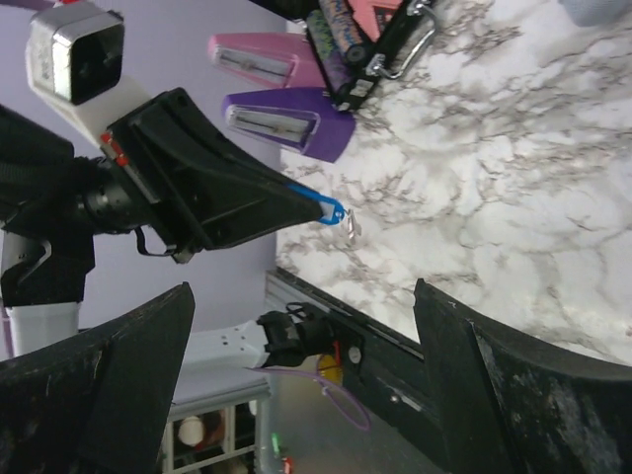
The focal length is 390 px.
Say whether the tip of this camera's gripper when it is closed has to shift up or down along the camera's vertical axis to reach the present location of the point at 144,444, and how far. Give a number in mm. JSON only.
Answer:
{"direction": "down", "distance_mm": 37}

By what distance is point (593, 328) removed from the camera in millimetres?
348

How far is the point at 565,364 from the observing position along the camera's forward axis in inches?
2.67

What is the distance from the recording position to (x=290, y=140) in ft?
2.116

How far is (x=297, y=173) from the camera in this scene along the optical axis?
2.681ft

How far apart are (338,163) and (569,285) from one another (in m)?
0.421

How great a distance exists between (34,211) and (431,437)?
0.514m

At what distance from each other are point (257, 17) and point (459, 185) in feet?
2.092

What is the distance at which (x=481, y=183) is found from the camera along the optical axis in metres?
0.443

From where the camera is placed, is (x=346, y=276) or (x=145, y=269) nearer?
(x=346, y=276)

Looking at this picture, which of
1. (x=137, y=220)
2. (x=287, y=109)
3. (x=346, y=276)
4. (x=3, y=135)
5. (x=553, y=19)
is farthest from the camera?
(x=346, y=276)

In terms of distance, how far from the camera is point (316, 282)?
765 millimetres

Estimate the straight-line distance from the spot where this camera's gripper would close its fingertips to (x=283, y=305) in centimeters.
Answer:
75.7

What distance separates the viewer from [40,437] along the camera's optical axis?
0.067 meters

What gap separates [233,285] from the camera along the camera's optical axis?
0.930 metres

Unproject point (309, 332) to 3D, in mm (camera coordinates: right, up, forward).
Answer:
(-16, -164, 684)

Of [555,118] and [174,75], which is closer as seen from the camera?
[555,118]

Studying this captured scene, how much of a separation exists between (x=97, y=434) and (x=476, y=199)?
44.2 centimetres

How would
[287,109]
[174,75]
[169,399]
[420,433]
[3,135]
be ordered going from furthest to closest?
[174,75]
[287,109]
[420,433]
[3,135]
[169,399]

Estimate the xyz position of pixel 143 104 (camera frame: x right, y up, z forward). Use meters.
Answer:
(-0.112, 0.086, 0.246)

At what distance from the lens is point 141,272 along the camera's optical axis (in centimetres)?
81.2

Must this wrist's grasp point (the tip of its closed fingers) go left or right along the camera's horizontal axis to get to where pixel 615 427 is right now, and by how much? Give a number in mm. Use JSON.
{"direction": "right", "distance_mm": 47}

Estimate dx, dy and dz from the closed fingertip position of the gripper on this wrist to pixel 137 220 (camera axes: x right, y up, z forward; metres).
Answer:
(-0.124, 0.033, 0.128)

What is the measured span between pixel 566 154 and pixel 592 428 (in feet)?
1.243

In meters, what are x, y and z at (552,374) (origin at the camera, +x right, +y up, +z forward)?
(0.037, -0.021, 0.061)

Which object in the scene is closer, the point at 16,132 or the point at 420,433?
the point at 16,132

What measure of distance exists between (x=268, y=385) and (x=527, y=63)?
886 mm
